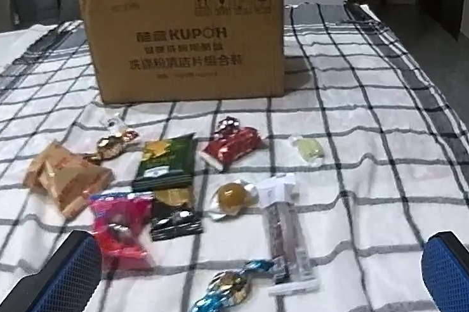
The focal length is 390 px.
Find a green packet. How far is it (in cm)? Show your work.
Location: (166, 165)
Endpoints: (138, 166), (194, 159)
Size in pixels = √((194 − 138)² + (166 − 159)²) = 56 px
True size ≈ 5.1 cm
Distance from the camera = focal length × true size ÷ size in pixels = 390 × 5.1 ÷ 56 = 35.5 cm
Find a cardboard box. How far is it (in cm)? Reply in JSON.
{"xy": [173, 30], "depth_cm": 42.4}
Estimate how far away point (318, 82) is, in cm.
50.9
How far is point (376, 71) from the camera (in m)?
0.53
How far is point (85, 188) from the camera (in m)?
0.32
